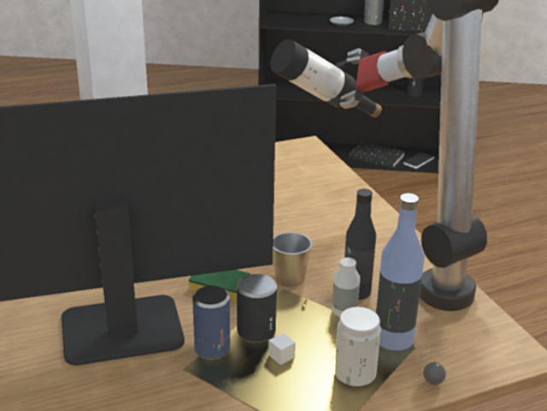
Looking at this photo, is the block at (282, 348) farther from the camera than the bottle at (316, 74)? True or false?
False

Estimate the distance from the camera to the can at (211, 322). Give it in metres.
1.42 meters

Which of pixel (73, 18) or pixel (440, 299) is the shorter distance from the camera?
Pixel (440, 299)

Find the depth of pixel (124, 313). Give it in metres.
1.49 meters

How far apart, point to point, are the block at (282, 348) and the can at (211, 322) in metres?
0.14 meters

